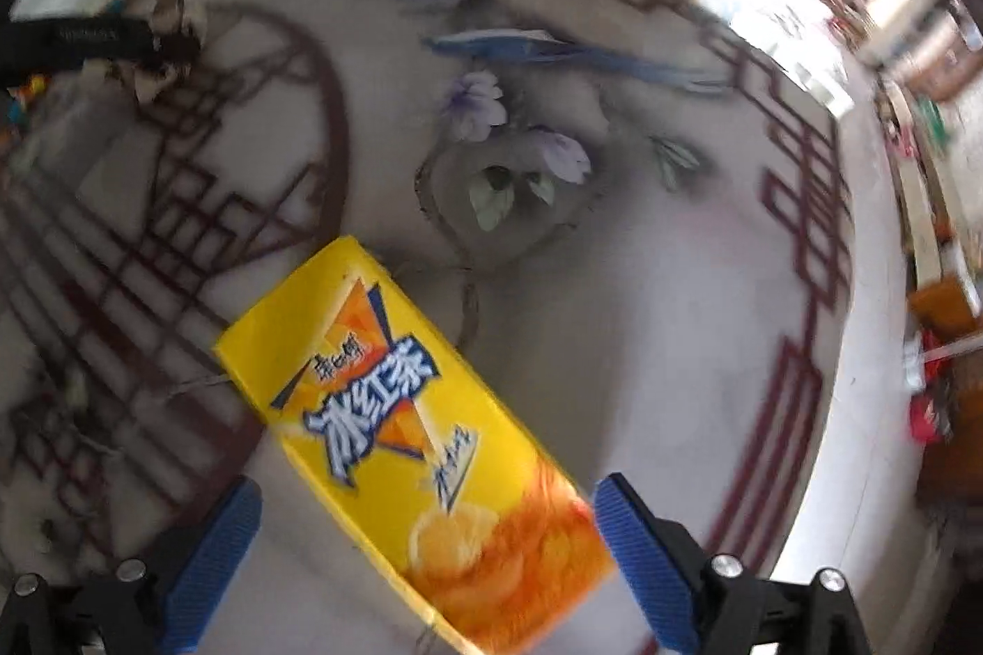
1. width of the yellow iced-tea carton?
Probably around 56 millimetres.
